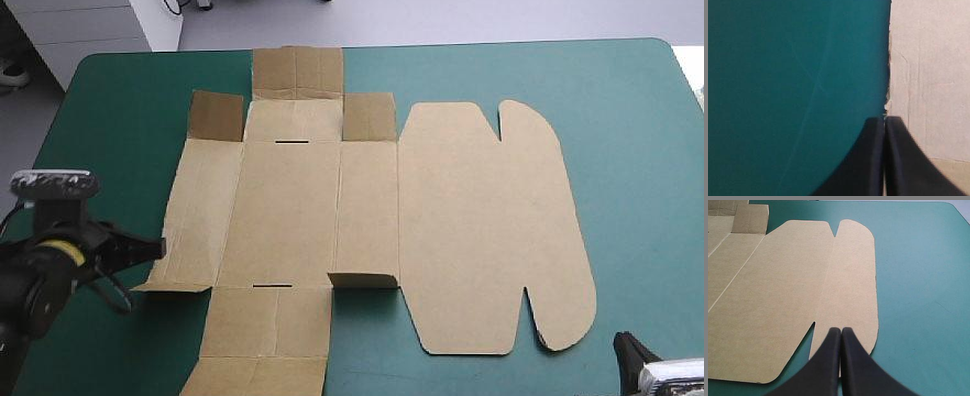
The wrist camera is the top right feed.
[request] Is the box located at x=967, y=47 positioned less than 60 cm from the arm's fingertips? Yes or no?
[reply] Yes.
